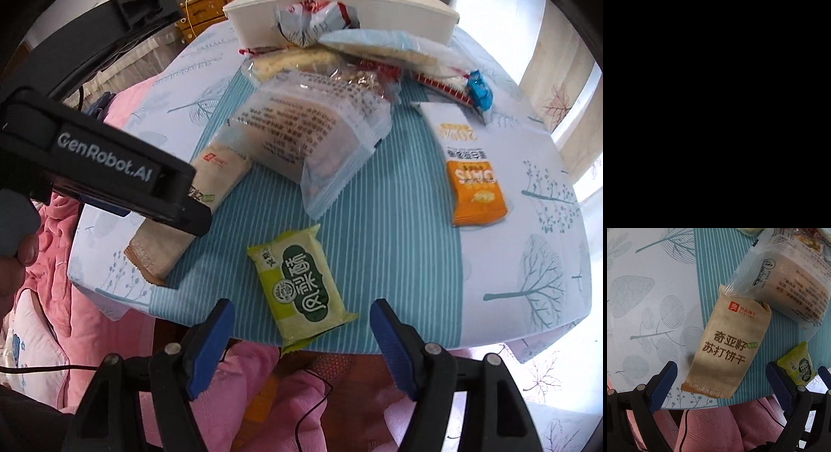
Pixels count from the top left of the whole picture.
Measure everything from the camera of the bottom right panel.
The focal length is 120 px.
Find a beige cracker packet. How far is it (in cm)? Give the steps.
Location: (728, 346)
Opposite edges: (701, 337), (753, 357)
Size in the image = sqrt((753 - 701)^2 + (357 - 337)^2) = 56 px
Actual size ≈ 5.9 cm
Distance from the camera = focal length * actual size / size in the image = 120 * 5.9 / 56 = 12.6 cm
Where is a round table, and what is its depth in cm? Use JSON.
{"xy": [642, 295], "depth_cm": 12.0}
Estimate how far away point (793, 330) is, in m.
0.135
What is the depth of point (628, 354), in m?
0.129
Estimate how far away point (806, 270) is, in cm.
7.9
